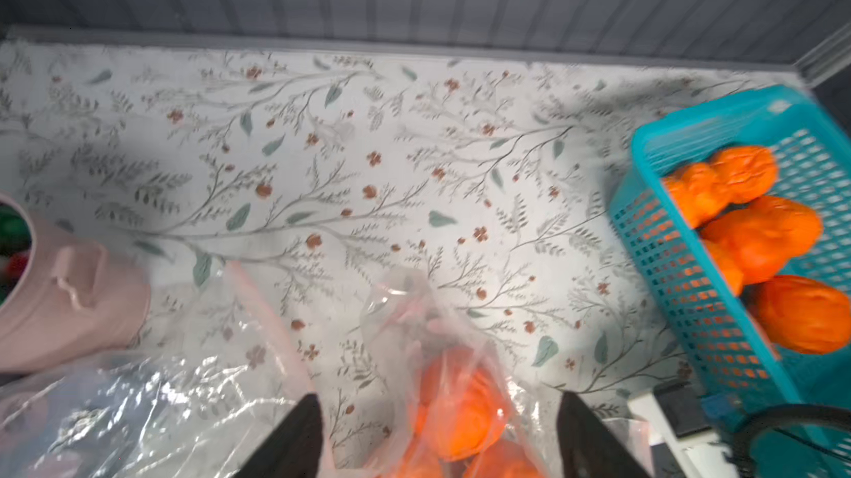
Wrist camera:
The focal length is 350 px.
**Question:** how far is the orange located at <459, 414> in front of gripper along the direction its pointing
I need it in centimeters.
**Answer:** 10.2

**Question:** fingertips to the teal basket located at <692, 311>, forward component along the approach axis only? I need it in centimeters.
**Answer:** 18.8

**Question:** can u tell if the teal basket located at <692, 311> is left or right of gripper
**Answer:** right

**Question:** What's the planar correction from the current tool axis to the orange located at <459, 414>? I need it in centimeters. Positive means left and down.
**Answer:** (-1.6, 15.0)

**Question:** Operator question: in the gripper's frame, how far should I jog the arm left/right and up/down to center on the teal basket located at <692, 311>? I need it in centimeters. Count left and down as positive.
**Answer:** (-23.9, 13.5)

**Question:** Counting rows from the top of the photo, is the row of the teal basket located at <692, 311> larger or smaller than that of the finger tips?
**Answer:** smaller

